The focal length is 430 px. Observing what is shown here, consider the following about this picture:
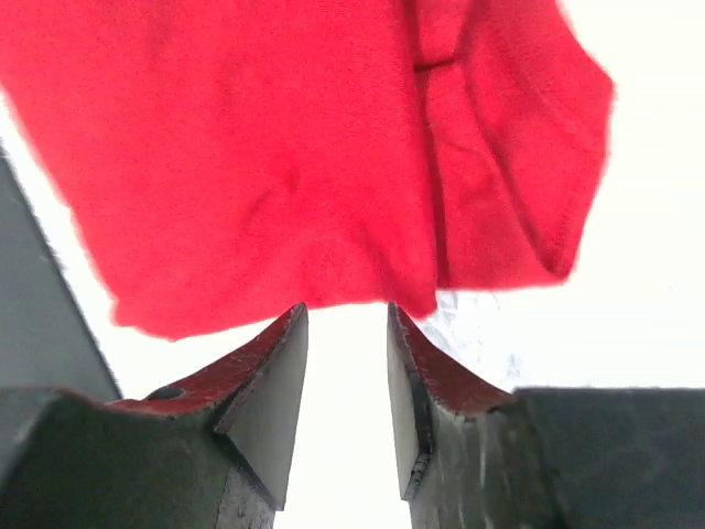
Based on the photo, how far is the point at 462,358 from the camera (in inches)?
8.86

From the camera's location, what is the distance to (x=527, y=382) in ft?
0.728

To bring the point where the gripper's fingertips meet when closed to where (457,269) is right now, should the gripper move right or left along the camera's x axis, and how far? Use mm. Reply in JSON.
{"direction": "right", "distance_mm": 49}

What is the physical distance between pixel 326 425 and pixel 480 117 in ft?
0.644

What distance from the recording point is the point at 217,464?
0.205 feet

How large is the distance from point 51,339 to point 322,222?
8.89 inches

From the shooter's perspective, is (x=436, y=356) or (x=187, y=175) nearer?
(x=436, y=356)

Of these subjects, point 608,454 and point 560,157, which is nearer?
point 608,454

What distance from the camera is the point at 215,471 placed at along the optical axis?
0.062 metres

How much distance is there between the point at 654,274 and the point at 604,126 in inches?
2.83

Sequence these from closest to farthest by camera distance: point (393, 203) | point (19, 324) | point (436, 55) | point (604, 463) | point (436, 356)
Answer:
point (604, 463), point (436, 356), point (436, 55), point (393, 203), point (19, 324)

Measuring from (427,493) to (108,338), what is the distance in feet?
0.901

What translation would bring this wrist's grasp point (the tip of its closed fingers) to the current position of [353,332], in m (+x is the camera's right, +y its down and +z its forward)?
(0.001, 0.019, 0.085)

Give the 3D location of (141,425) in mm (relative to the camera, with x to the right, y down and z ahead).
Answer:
(-22, 17, 43)

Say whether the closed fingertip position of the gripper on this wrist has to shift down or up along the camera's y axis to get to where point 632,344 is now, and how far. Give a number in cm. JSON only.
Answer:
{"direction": "down", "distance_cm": 2.0}

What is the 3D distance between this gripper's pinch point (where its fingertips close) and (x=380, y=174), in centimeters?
6.4

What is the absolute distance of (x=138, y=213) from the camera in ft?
0.662

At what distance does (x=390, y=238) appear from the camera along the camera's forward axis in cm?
19.2

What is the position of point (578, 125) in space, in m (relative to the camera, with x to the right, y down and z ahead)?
(0.083, -0.052, 0.164)

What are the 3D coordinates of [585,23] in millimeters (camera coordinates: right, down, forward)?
(83, -88, 158)

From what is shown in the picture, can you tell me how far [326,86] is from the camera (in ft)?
0.558

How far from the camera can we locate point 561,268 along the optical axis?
18.7 centimetres

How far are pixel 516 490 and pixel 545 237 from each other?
0.163 m

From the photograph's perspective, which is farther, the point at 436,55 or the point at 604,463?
the point at 436,55

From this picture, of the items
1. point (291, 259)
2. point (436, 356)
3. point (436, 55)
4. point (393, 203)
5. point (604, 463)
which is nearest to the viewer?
point (604, 463)

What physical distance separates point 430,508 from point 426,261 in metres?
0.127

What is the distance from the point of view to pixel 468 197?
7.09 inches
